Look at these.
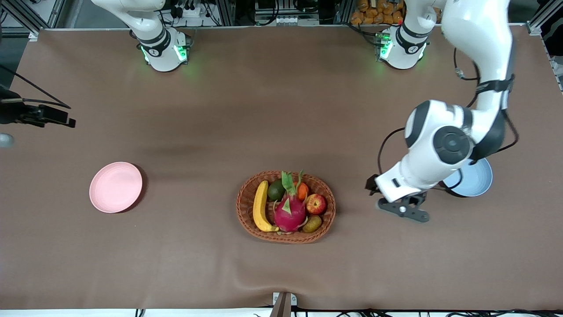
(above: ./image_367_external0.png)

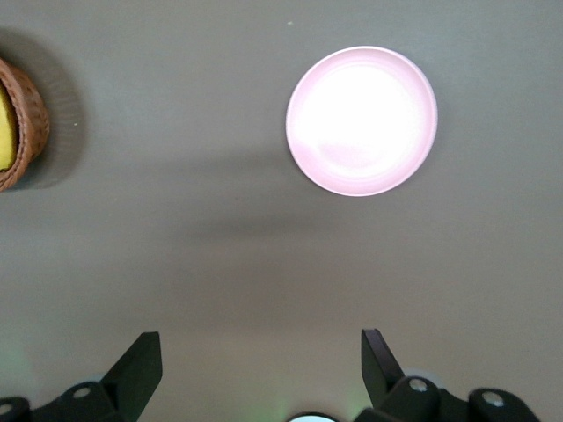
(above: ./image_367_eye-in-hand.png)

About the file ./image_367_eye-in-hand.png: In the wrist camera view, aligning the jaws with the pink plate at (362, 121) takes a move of 12 centimetres to the right and 15 centimetres up.
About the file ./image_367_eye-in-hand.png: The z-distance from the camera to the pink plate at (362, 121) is 47 centimetres.
